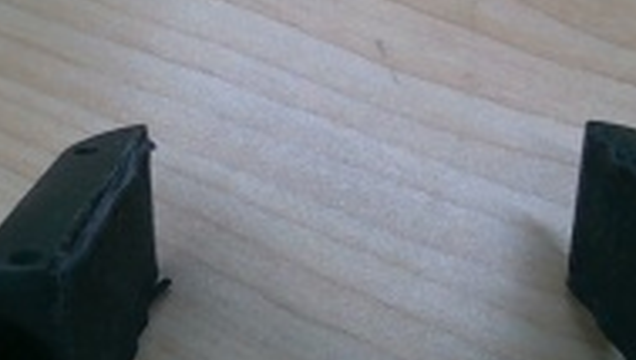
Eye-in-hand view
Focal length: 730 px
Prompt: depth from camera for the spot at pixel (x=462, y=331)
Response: 10.3 centimetres

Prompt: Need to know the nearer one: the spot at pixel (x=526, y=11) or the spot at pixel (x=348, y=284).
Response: The spot at pixel (x=348, y=284)

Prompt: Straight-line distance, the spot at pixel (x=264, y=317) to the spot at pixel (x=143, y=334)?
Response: 1.7 centimetres

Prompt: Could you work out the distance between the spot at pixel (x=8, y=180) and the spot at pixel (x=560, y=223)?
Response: 8.5 centimetres

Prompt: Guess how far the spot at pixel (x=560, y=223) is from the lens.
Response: 11.1 centimetres

